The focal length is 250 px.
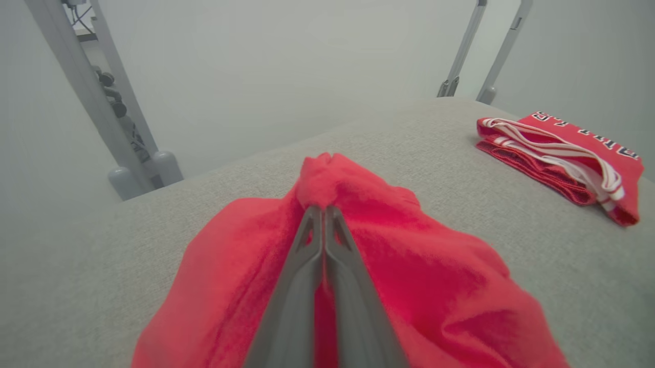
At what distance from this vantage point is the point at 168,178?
519 millimetres

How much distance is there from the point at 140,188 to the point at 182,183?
0.299 meters

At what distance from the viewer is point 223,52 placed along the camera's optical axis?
0.447 meters

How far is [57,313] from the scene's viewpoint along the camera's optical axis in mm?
152

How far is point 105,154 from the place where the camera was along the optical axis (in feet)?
1.386

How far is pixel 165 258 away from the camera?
186 mm

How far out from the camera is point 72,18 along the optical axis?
0.308 metres

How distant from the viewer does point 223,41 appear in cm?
43.6

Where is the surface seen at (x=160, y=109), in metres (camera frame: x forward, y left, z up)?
(0.444, 0.293, 0.121)

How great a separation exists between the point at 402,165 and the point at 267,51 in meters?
0.366

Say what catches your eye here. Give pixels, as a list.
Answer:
- red cloth (409, 266)

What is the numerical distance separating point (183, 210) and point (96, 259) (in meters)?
0.070

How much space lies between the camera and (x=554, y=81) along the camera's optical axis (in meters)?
0.746

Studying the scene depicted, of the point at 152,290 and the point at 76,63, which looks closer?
the point at 152,290

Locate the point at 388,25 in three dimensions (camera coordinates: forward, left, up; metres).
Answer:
(0.617, -0.152, 0.376)

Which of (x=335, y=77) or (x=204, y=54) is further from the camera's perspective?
(x=335, y=77)

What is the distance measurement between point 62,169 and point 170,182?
6.69 inches

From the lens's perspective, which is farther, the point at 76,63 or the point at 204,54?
the point at 204,54
